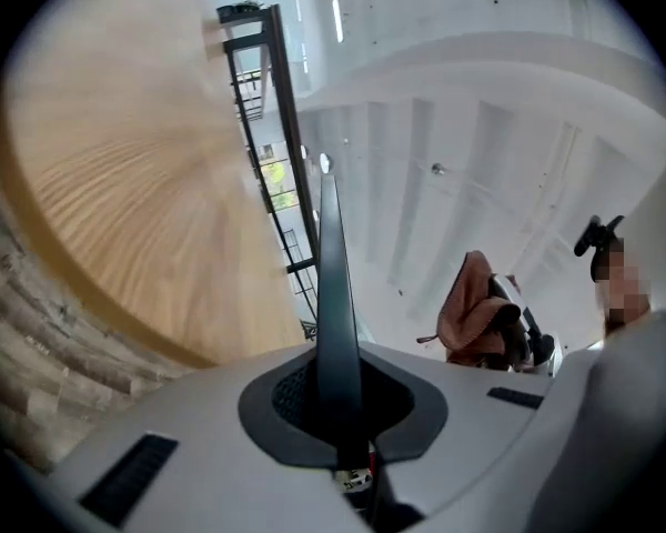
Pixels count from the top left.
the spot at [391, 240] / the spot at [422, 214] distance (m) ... 1.72
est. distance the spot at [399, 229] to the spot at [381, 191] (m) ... 1.36
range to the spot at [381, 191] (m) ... 4.96
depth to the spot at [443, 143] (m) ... 2.39
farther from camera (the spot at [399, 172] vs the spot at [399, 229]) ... spot at [399, 229]
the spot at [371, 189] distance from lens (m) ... 5.33
